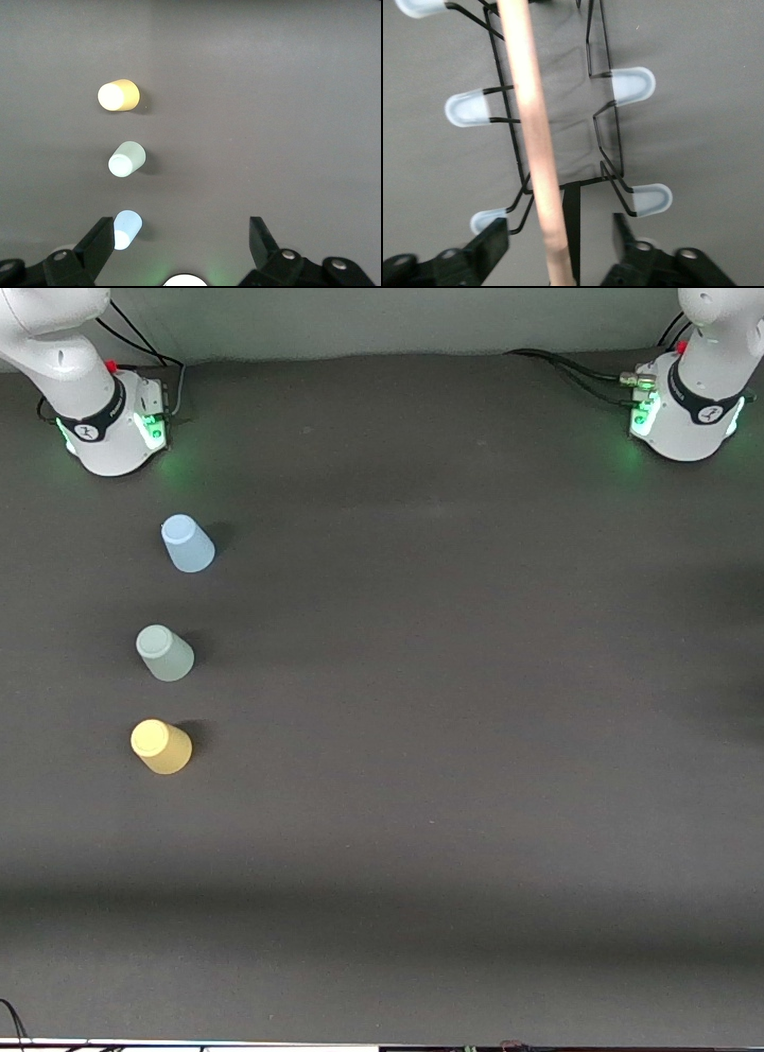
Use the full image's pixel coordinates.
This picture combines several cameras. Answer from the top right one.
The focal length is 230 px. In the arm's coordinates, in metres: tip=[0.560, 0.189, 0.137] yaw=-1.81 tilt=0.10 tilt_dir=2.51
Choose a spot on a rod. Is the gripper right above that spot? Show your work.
Rod: pixel (530, 119)
Where the gripper would land: (560, 232)
Error right in the picture ≈ -0.006 m
Error up in the picture ≈ 0.084 m
Picture right, in the arm's axes = (cos(yaw), sin(yaw)) = (cos(-1.81), sin(-1.81)) = (-0.237, -0.972)
Picture up, in the arm's axes = (-sin(yaw), cos(yaw)) = (0.972, -0.237)
Move = error right * picture right + error up * picture up = -0.006 * (-0.237, -0.972) + 0.084 * (0.972, -0.237) = (0.083, -0.014) m
Goal = tip + move = (0.560, 0.189) + (0.083, -0.014) = (0.643, 0.175) m
Length of the move = sqrt(0.083^2 + (-0.014)^2) = 0.084 m
Lined up (within 0.02 m)? 0.084 >= 0.02, so no
